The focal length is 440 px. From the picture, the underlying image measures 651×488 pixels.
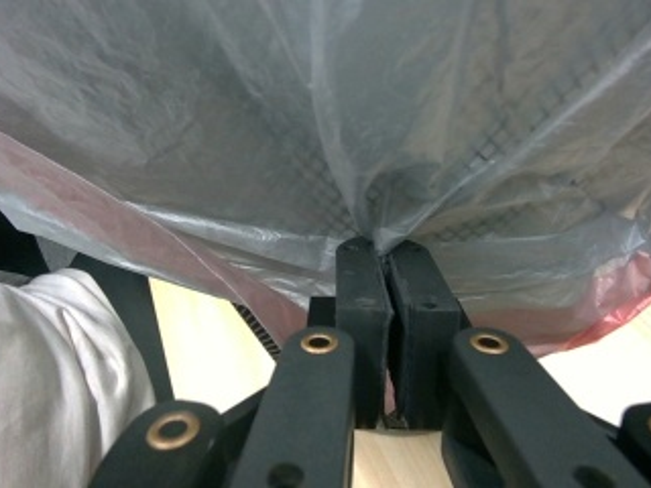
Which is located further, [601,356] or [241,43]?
[601,356]

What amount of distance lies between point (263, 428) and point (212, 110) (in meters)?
0.065

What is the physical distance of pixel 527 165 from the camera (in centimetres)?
9.7

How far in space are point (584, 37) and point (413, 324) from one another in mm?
65

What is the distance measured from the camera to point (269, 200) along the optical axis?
10.8 centimetres

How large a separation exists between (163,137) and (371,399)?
0.068m

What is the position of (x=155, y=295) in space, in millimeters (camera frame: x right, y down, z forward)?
(-140, 43, 369)

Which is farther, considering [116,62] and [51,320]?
[51,320]

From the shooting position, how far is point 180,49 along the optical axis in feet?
0.284

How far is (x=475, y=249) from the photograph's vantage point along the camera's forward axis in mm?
126

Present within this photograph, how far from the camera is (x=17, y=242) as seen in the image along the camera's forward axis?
48.9 cm

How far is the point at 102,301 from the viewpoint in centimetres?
41.3

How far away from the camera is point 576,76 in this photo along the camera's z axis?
8.7 centimetres

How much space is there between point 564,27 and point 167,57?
0.252ft

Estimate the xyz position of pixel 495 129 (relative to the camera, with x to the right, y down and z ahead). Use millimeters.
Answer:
(36, -24, 92)

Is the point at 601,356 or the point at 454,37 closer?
the point at 454,37

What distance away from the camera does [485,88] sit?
8.7 cm
